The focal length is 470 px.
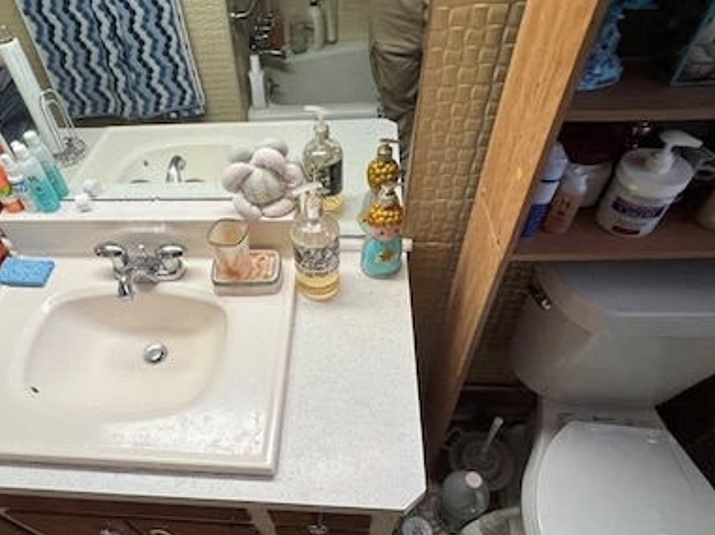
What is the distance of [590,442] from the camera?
1.02 metres

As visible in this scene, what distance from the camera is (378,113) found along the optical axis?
35.5 inches

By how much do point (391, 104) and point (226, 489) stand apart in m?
0.68

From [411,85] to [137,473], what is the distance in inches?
28.7

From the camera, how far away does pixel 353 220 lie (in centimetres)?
94

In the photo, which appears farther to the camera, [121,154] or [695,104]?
[121,154]

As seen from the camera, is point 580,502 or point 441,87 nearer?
point 441,87

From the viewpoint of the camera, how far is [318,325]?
81 cm

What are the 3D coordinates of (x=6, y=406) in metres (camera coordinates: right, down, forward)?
(-0.56, 0.22, 0.65)

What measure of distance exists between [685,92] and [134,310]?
2.96 ft

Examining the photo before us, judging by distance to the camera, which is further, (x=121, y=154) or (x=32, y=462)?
(x=121, y=154)

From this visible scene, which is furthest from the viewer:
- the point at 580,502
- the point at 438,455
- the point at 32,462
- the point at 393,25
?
the point at 438,455

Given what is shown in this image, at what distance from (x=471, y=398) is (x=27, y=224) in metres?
1.23

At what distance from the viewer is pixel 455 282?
1.01 m

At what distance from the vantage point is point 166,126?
90cm

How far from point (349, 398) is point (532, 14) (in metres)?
0.55

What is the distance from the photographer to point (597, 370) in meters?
0.98

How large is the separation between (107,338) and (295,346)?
408 mm

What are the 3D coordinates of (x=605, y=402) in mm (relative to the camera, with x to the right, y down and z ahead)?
(535, 308, 1086)

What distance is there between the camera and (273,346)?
2.49 feet

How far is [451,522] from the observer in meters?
1.20

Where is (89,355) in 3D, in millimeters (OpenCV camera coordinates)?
(-530, 173, 845)

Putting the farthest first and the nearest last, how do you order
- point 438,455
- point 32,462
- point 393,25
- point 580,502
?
point 438,455, point 580,502, point 393,25, point 32,462
